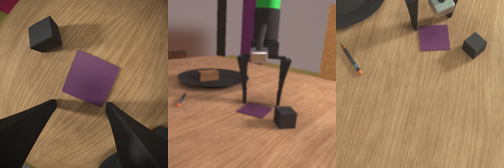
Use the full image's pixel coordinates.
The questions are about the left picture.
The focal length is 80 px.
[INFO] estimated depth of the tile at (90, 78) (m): 0.115
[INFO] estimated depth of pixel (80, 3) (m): 0.097
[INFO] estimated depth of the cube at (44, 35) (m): 0.078
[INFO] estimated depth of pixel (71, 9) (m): 0.101
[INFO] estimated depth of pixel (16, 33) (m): 0.112
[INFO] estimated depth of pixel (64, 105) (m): 0.127
